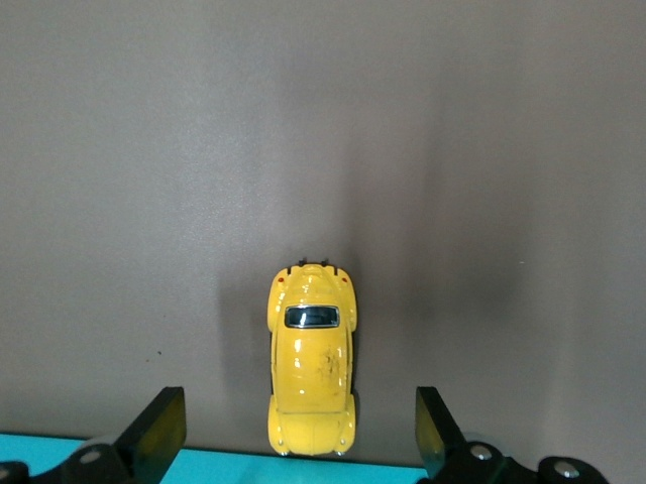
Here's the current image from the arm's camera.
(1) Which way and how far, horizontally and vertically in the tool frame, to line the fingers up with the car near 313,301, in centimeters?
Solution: Right 0.4 centimeters; up 3.3 centimeters
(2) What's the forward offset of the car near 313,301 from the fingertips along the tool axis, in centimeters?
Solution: Approx. 2.8 centimeters
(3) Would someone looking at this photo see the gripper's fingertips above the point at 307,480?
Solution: Yes
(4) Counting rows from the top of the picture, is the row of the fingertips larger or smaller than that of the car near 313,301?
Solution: Larger
